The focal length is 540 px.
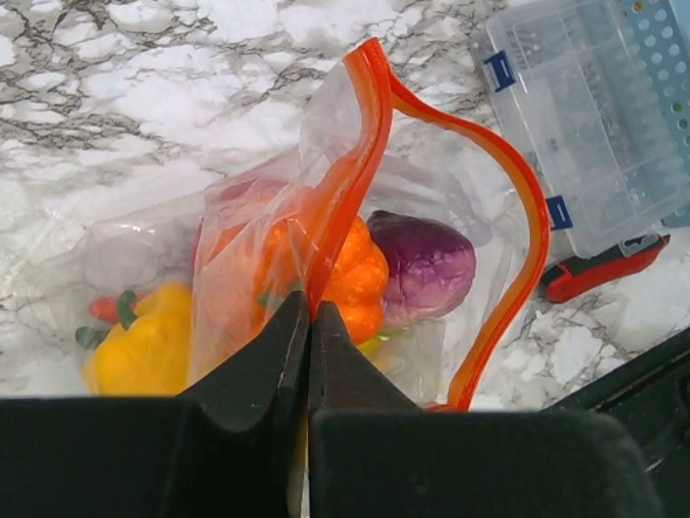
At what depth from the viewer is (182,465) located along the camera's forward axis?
40mm

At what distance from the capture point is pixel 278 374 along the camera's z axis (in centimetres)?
9.0

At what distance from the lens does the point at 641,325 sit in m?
0.486

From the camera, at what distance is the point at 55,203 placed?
318mm

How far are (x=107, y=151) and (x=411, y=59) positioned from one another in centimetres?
23.7

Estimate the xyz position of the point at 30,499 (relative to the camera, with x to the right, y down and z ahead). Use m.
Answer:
(-0.017, 0.013, 0.029)

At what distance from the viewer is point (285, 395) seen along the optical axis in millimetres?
83

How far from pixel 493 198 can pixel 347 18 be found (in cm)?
18.1

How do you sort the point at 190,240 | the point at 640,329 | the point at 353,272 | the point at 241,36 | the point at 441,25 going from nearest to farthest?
the point at 353,272
the point at 190,240
the point at 241,36
the point at 441,25
the point at 640,329

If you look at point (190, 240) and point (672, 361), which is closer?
point (190, 240)

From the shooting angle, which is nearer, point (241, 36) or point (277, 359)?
point (277, 359)

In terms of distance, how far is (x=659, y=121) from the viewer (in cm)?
45.7

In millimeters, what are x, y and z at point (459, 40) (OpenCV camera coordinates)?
(94, -179, 437)

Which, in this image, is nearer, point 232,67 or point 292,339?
point 292,339

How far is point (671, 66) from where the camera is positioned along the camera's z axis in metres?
0.433

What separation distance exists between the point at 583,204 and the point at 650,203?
73 mm

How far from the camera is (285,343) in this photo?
4.17 inches

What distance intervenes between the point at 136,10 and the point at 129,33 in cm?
1.7

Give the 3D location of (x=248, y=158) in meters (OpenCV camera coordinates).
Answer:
(-0.066, -0.069, 0.364)

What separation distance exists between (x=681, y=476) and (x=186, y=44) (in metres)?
0.545

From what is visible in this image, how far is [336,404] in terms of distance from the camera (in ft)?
0.253

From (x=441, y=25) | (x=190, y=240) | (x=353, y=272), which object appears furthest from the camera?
(x=441, y=25)

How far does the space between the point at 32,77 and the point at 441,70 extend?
0.961 ft
